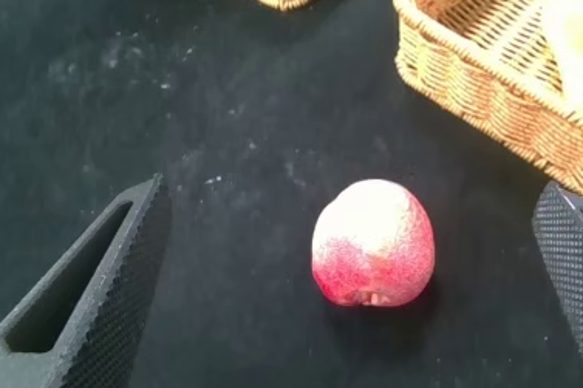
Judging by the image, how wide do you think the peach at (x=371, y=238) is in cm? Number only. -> 6.4
